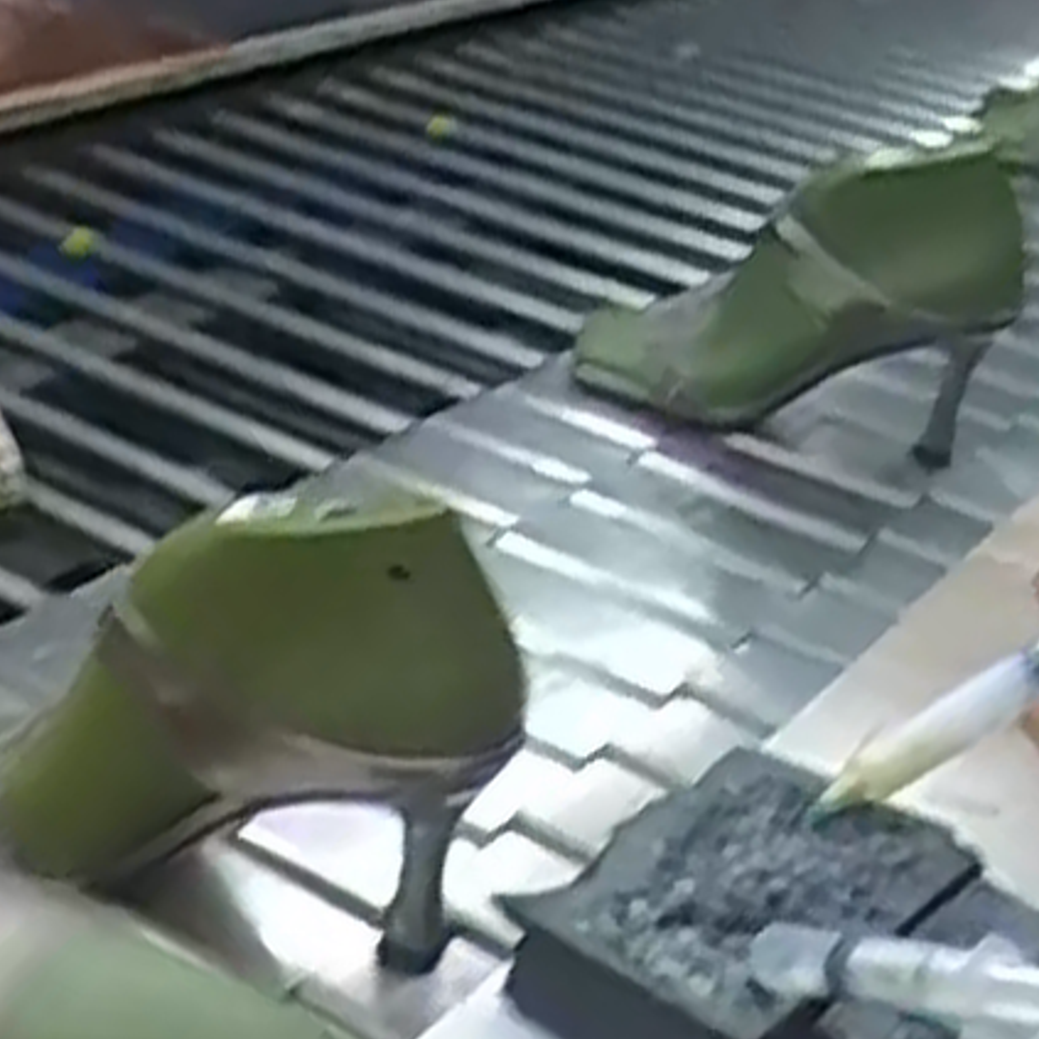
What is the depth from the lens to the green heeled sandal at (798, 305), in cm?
98.1
